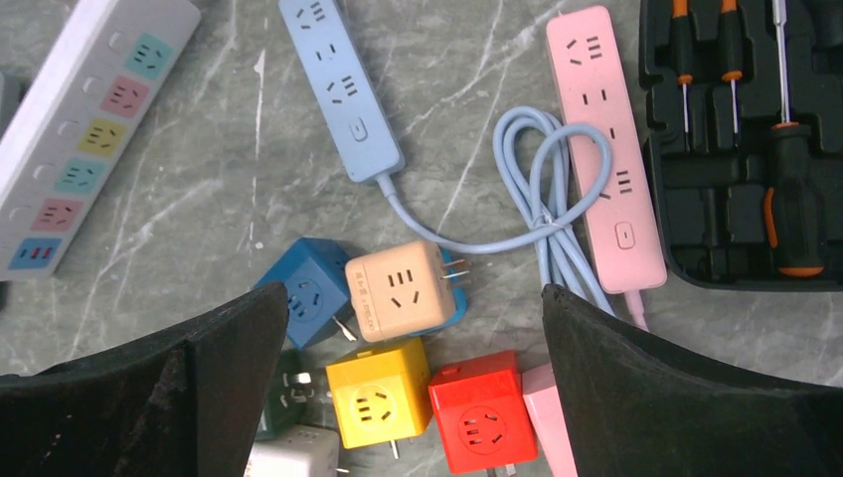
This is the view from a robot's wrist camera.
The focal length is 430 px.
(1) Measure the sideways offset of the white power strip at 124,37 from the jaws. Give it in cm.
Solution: Left: 24.4 centimeters
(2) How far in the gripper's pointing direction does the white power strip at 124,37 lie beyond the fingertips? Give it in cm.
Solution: 26.6 centimeters
